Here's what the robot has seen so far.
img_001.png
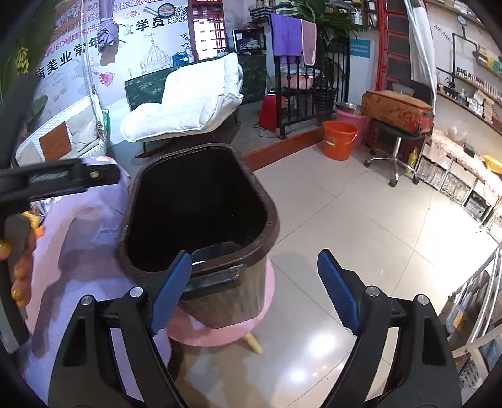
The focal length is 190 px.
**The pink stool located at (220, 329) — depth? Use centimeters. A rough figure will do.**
38

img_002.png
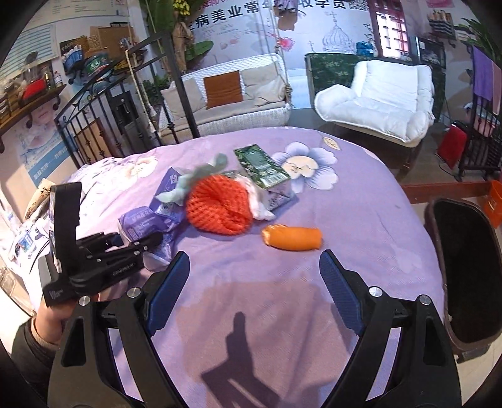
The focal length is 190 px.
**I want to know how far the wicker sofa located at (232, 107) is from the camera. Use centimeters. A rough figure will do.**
143

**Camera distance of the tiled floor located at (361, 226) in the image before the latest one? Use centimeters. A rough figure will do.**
93

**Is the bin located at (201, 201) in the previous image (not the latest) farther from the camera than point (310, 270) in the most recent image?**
Yes

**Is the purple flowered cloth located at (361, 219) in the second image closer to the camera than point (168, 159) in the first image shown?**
Yes

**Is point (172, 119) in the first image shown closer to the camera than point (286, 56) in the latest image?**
Yes

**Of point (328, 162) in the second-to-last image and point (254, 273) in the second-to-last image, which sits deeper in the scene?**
point (328, 162) in the second-to-last image

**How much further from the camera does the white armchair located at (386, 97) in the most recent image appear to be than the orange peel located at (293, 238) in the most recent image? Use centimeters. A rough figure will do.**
93

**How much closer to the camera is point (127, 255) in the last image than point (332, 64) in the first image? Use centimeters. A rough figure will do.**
133

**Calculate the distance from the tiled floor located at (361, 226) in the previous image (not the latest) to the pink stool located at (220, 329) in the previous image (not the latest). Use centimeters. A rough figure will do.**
87

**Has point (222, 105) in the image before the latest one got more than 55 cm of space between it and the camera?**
Yes

